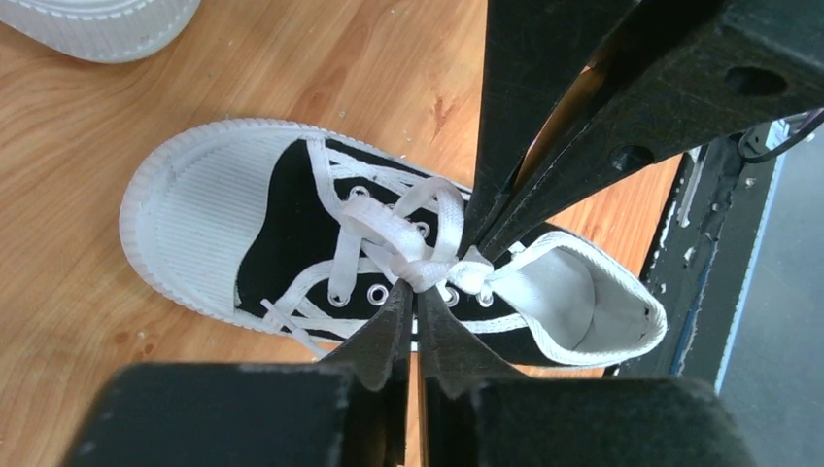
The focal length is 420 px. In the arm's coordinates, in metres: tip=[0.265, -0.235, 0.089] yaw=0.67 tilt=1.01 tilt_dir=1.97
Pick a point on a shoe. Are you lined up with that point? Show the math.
Shoe: pixel (279, 219)
Going straight down, the gripper lands at: (354, 278)
Offset right in the image ~ -0.043 m
Offset up in the image ~ 0.025 m
Image right, in the arm's axes = (cos(yaw), sin(yaw)) = (cos(0.67), sin(0.67)) = (0.784, 0.621)
Image up, in the arm's axes = (-sin(yaw), cos(yaw)) = (-0.621, 0.784)
Move = offset right * image right + offset up * image up = -0.043 * (0.784, 0.621) + 0.025 * (-0.621, 0.784) = (-0.049, -0.007) m
New position = tip + move = (0.265, -0.235) + (-0.049, -0.007) = (0.216, -0.242) m
Length of the move = sqrt((-0.049)**2 + (-0.007)**2) = 0.049 m
Lined up (within 0.02 m)? 0.049 >= 0.02, so no
